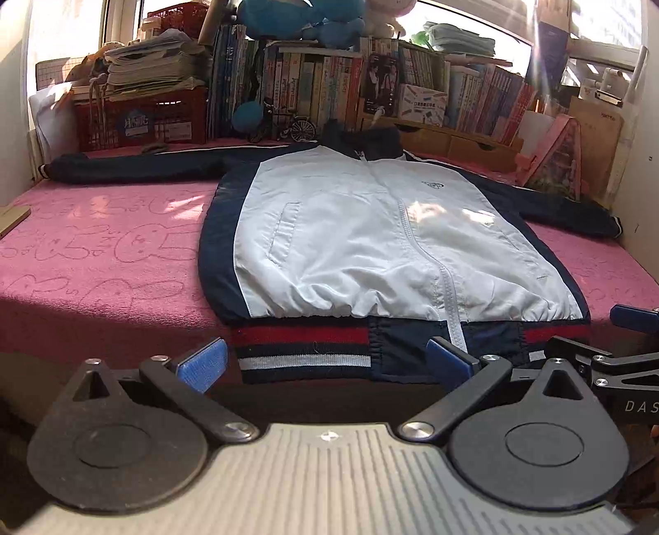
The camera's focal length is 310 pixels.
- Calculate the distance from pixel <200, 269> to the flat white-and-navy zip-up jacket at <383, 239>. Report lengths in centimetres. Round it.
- 19 centimeters
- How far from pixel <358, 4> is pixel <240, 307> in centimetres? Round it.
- 73 centimeters
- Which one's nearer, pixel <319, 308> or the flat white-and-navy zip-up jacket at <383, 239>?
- pixel <319, 308>
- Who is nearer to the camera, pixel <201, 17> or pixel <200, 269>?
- pixel <200, 269>
